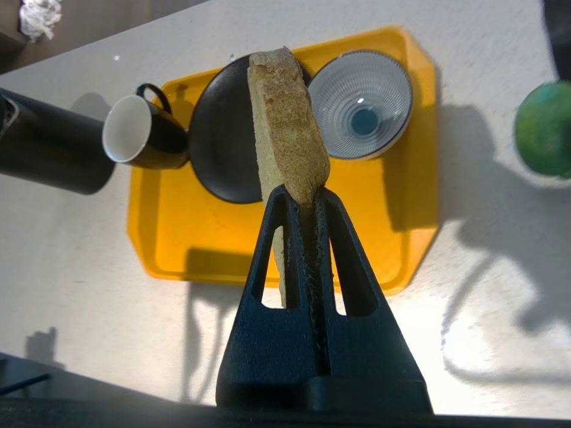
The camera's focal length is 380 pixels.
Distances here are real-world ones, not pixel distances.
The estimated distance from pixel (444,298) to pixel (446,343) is 44 millimeters.
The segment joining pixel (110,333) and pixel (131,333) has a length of 45 millimeters.
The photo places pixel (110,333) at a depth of 591 millimeters.
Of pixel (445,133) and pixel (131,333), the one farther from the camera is pixel (131,333).
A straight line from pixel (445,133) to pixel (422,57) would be 85 millimeters long.
